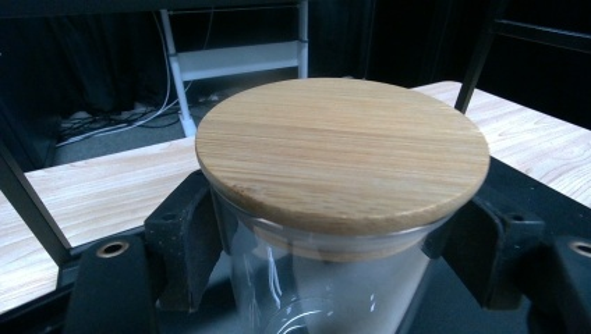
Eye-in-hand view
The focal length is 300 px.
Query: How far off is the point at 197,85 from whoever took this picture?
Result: 198.5 cm
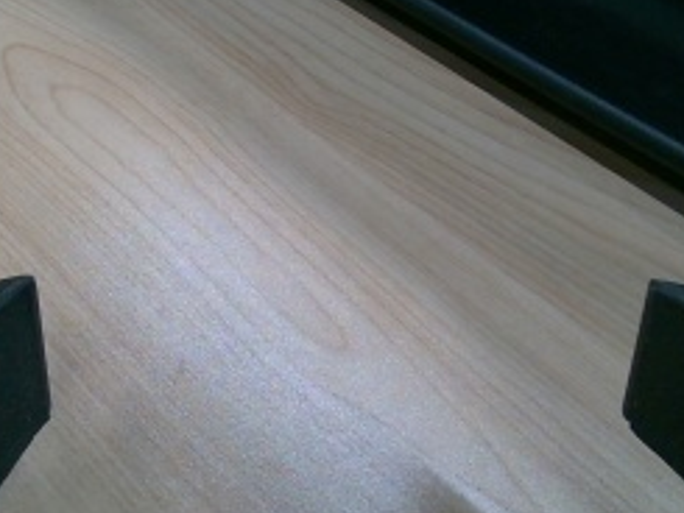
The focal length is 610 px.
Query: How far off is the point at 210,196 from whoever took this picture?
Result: 14.7 cm
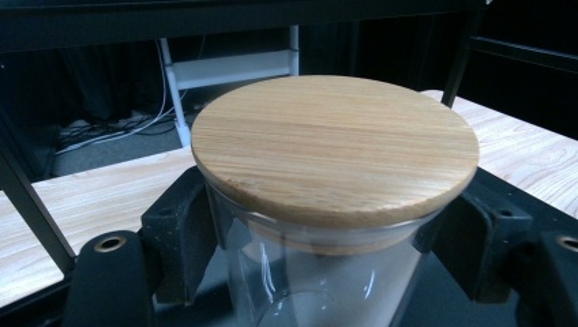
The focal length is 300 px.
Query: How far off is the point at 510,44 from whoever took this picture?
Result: 26.9 cm
